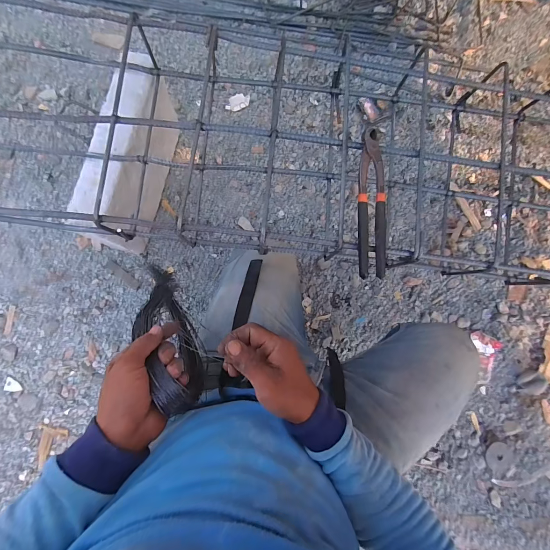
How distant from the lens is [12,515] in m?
0.26

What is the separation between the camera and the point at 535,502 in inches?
29.25

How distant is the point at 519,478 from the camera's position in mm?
743

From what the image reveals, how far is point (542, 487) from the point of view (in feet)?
2.46

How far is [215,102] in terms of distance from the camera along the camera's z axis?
807 mm

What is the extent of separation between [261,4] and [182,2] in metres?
0.22

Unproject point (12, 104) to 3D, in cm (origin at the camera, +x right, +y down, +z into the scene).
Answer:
(-67.0, -43.4, 76.3)

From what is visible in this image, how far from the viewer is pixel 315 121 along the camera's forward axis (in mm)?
820

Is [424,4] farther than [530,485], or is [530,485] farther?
[424,4]

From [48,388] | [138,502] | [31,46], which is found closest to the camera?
[138,502]

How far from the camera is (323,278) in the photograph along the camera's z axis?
2.527 ft

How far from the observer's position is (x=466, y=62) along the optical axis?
2.845ft

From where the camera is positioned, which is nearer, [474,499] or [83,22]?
[474,499]

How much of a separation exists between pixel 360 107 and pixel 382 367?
69.5 centimetres

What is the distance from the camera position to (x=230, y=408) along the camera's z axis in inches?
13.93

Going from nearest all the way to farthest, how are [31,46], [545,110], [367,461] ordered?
[367,461] → [31,46] → [545,110]

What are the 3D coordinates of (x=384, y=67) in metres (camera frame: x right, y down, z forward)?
(0.314, -0.594, 0.855)

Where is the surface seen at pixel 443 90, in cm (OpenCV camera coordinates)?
(48.5, -53.0, 85.8)

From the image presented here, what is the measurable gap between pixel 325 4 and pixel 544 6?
677 mm

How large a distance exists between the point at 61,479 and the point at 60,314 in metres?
0.56

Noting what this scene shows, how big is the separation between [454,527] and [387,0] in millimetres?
1418

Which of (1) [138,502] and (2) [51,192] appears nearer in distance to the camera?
(1) [138,502]

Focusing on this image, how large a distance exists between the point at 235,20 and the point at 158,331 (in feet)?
3.06
